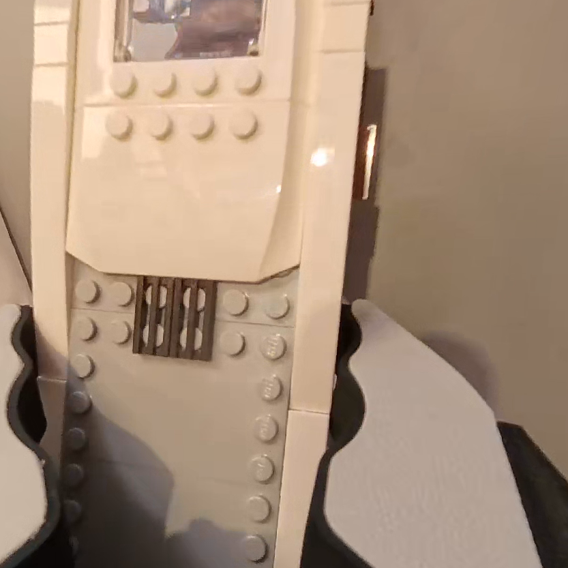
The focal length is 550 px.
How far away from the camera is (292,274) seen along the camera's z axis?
0.353 ft

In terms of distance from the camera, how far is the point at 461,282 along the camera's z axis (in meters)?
0.19

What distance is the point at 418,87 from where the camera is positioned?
0.19 m

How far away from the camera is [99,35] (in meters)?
0.11

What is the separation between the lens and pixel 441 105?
190 mm
